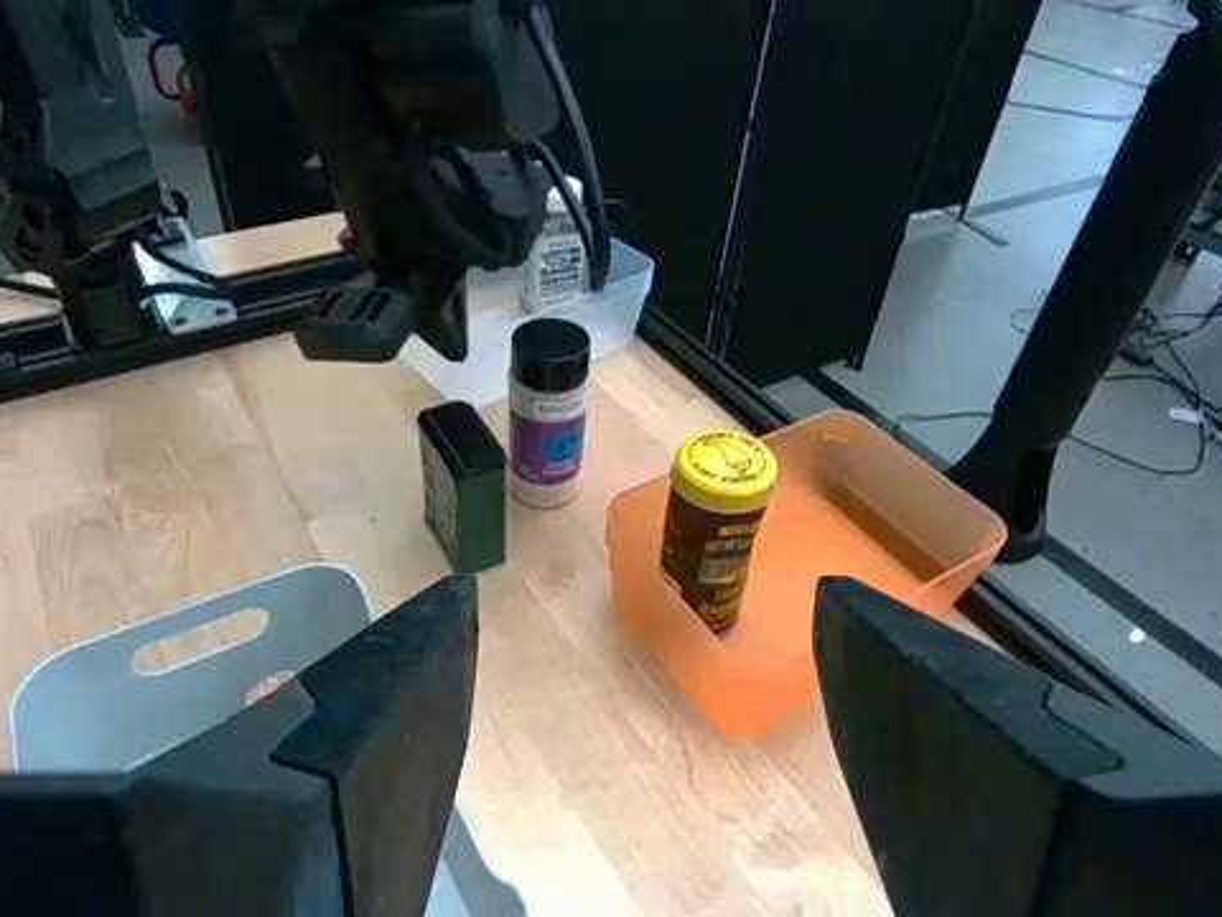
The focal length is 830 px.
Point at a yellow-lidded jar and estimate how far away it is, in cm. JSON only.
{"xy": [724, 475], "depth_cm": 38.1}
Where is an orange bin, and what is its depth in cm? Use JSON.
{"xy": [871, 520], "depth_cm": 50.0}
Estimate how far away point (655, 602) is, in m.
0.411
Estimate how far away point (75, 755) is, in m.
0.333
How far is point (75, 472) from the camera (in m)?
0.515
